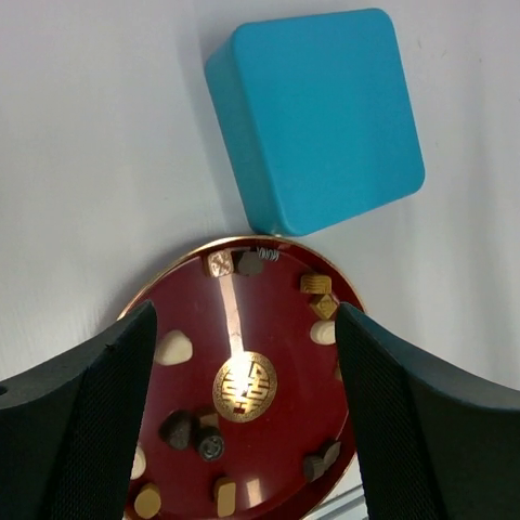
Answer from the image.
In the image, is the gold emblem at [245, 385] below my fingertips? yes
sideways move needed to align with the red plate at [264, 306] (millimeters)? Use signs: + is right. 15
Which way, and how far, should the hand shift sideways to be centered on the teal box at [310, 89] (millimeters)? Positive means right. 55
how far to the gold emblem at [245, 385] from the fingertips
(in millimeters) 294
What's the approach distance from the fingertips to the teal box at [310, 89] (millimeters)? 272
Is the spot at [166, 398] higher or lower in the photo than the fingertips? lower
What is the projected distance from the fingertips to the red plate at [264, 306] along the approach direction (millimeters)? 160
